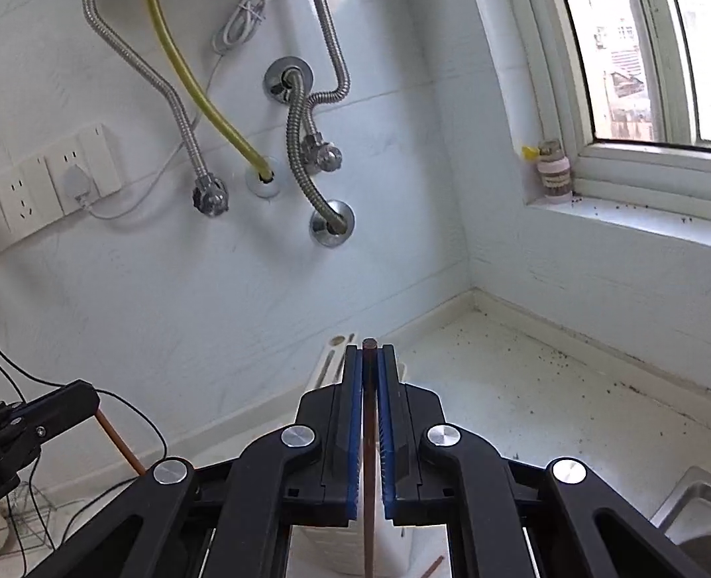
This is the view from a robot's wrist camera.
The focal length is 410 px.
How far from the camera would you say the pale countertop @ column 534, row 390 is?
=> around 50 cm
How far from the camera would you say the surface at column 577, row 438 is?
=> around 40 cm
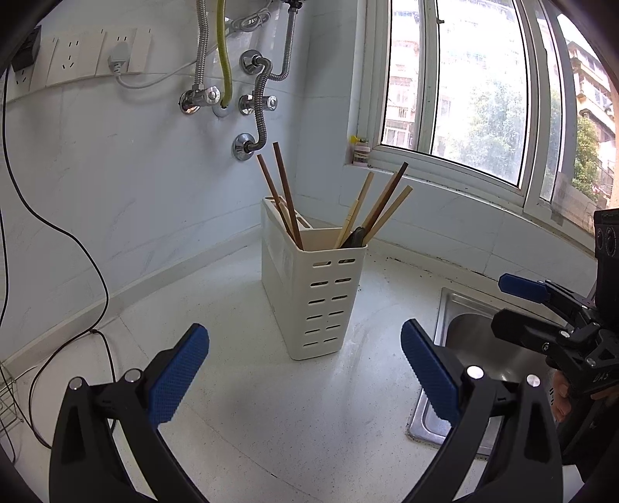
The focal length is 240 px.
How far from the camera would you say the countertop @ column 240, row 394 is?
=> around 25 cm
How far from the camera would you say the utensil holder @ column 313, row 293 is?
=> around 25 cm
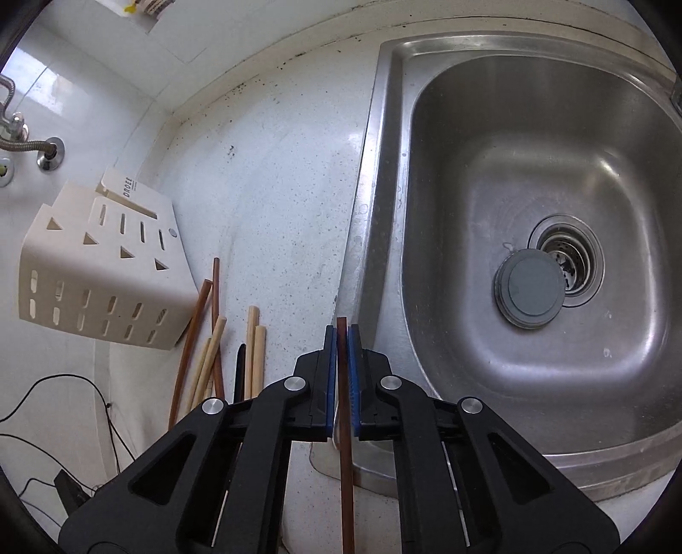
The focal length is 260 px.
How far from the camera would you say the surface at column 145, row 368 is?
=> around 24 cm
How far from the camera would you say the sink @ column 532, row 191 is?
=> around 25 cm
